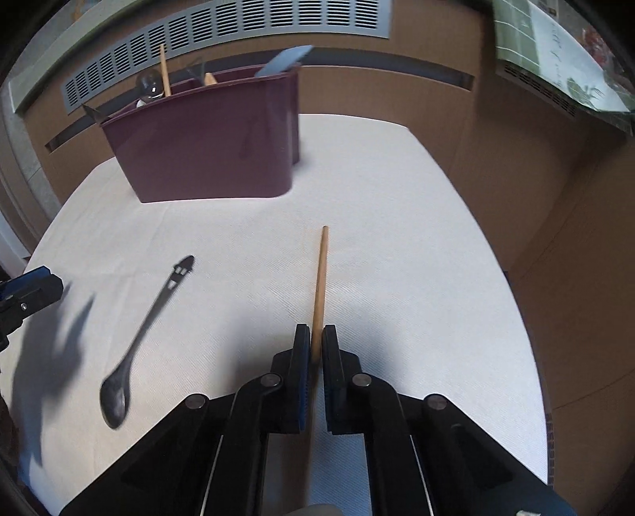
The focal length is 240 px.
* **farther from lens, the spot at (266,407) or the spot at (357,255):** the spot at (357,255)
* **the spot at (206,264) depth from viewpoint:** 158mm
* **3D distance between the spot at (349,257) and the spot at (357,255):** 6mm
* **distance from the spot at (279,282) to the spot at (266,407):** 91mm
* **sensor-to-spot at (418,245) distance:** 168mm
* **the spot at (321,409) to the spot at (418,245) straight line:** 128mm
